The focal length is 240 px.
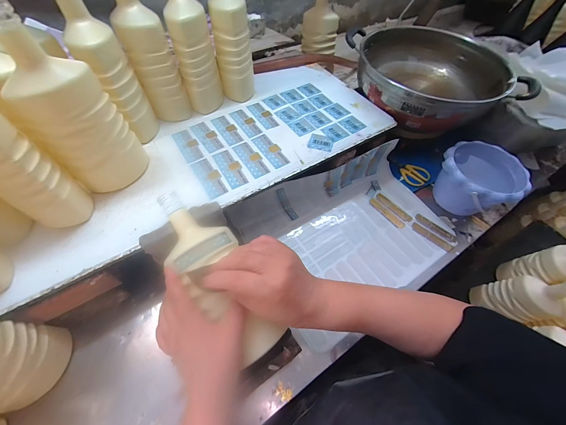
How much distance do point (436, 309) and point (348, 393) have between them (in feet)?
0.492

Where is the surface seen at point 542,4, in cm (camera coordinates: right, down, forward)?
(86.0, -68.6, 80.3)

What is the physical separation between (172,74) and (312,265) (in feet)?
1.451

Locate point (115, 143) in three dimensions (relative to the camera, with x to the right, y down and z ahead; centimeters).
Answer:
(-25.3, -10.4, 36.6)

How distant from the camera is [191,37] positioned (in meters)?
0.414

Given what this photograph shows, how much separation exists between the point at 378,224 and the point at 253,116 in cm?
36.4

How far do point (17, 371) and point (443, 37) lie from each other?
955mm

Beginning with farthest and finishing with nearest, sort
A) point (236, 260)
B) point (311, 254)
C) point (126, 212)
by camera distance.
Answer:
point (311, 254) > point (126, 212) > point (236, 260)

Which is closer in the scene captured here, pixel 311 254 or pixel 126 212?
pixel 126 212

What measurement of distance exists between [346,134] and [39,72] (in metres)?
0.464

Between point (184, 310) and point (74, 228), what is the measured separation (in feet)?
0.777

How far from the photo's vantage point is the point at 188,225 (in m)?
0.348

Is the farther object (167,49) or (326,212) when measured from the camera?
(326,212)

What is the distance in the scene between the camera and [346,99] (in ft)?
1.853

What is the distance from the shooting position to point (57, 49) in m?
0.369

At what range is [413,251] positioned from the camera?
50.5 centimetres

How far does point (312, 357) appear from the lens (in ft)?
1.297

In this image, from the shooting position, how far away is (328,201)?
567mm

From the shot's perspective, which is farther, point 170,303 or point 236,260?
point 170,303

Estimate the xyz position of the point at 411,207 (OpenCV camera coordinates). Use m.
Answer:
(0.299, -0.012, 0.566)

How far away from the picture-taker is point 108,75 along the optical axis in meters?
0.370

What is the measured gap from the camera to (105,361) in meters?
0.387

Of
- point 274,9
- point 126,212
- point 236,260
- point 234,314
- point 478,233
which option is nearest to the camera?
point 236,260
